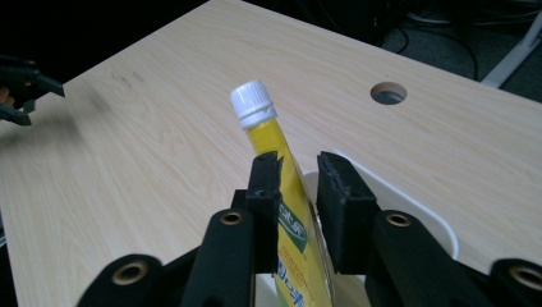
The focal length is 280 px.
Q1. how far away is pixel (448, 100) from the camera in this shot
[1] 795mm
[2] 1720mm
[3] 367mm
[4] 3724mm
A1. 3

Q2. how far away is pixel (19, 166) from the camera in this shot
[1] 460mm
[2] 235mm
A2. 1

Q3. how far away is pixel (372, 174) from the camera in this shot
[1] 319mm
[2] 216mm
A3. 1

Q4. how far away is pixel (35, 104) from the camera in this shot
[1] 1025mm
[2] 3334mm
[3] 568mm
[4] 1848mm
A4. 3

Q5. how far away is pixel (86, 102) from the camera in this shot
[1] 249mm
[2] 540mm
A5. 2

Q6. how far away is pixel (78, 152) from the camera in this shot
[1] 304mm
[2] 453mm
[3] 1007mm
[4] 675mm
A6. 2

